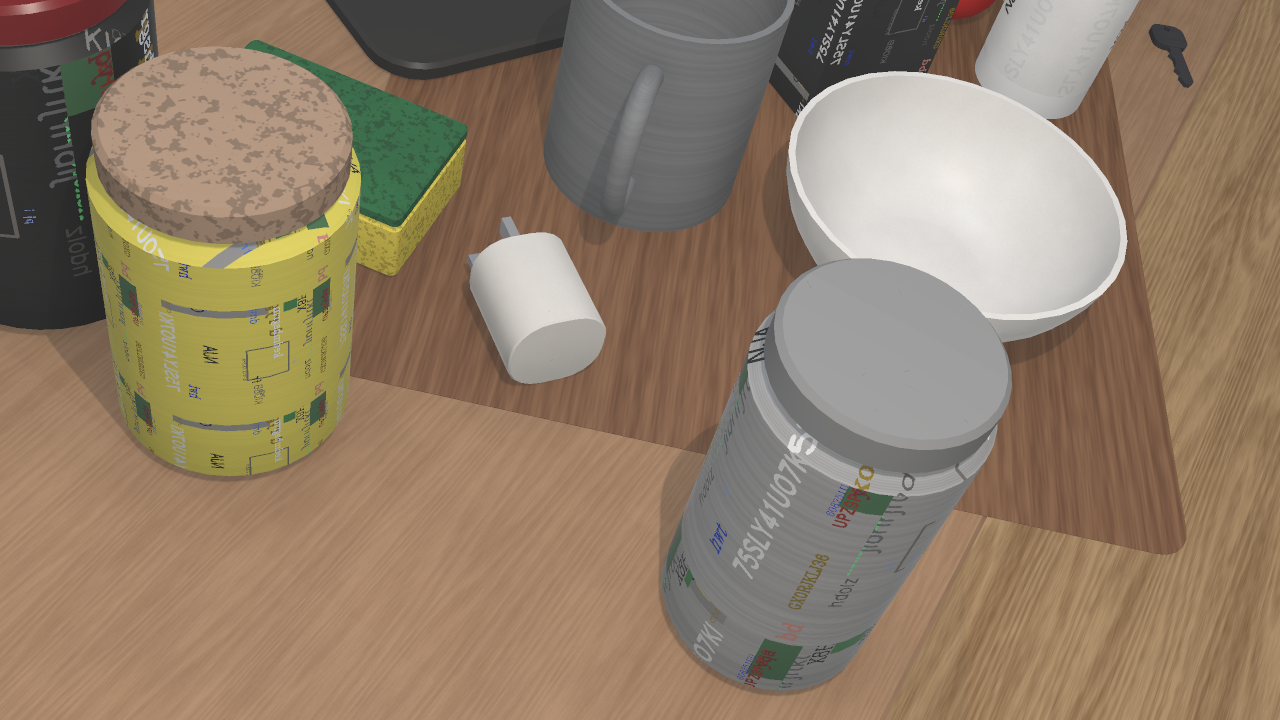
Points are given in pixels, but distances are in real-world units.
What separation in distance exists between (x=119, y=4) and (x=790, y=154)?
273 millimetres

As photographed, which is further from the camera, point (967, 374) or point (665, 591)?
point (665, 591)

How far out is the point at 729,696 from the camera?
47.7 cm

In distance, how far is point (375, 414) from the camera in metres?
0.522

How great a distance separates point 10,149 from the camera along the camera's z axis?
1.452ft

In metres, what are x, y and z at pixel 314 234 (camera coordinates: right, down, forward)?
(-0.099, -0.038, 0.417)

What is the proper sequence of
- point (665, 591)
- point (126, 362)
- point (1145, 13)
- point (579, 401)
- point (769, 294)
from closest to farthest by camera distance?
point (126, 362) → point (665, 591) → point (579, 401) → point (769, 294) → point (1145, 13)

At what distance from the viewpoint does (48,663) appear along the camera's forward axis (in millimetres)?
437

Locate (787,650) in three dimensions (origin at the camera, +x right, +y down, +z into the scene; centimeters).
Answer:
(4.8, 9.5, 45.3)

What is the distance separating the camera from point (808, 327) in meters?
0.390

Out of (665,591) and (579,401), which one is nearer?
(665,591)

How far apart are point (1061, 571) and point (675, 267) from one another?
3.624 ft

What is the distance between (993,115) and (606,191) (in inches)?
8.17

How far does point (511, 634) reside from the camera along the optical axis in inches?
18.71

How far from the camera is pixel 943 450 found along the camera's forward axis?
0.375 meters

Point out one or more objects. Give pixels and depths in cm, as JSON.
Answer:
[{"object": "mug", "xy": [681, 97], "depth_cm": 55.5}, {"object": "key", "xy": [1175, 49], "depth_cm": 78.9}]

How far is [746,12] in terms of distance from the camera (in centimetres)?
60.7

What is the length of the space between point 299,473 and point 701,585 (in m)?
0.154
